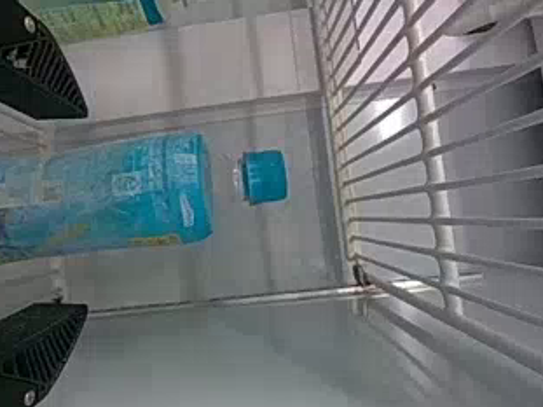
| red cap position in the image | Red cap not visible. |
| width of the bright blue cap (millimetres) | 24 |
